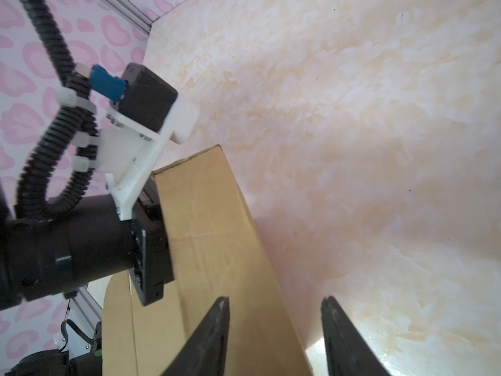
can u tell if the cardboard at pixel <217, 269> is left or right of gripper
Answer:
Left
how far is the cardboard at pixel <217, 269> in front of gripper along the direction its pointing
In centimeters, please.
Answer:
2.4 centimeters
